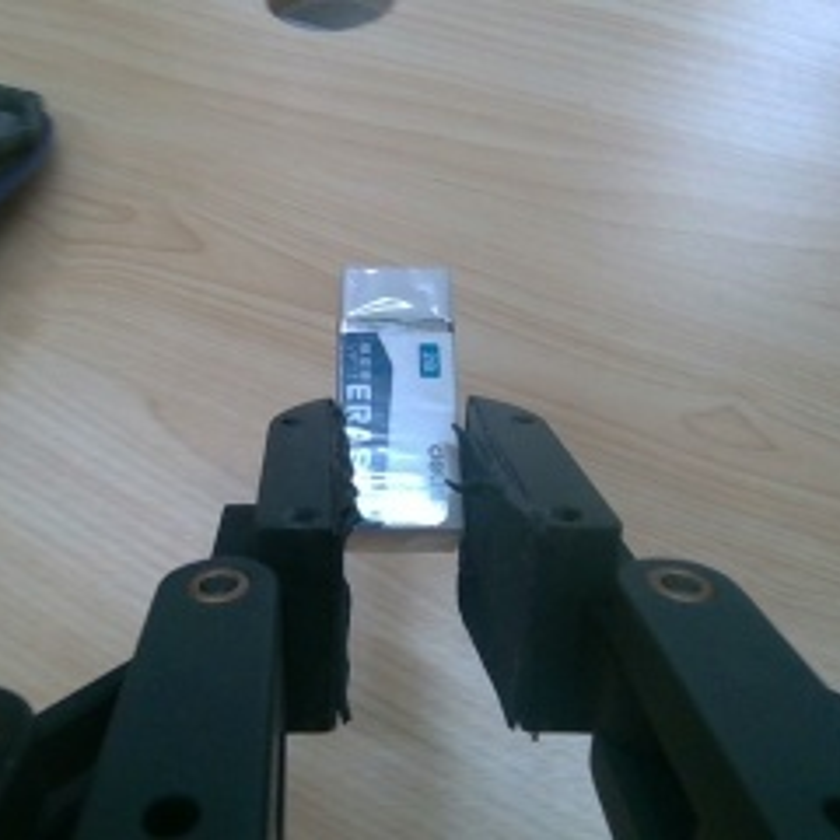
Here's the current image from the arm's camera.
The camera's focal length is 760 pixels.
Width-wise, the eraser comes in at 17 millimeters.
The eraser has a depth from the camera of 108 millimeters.
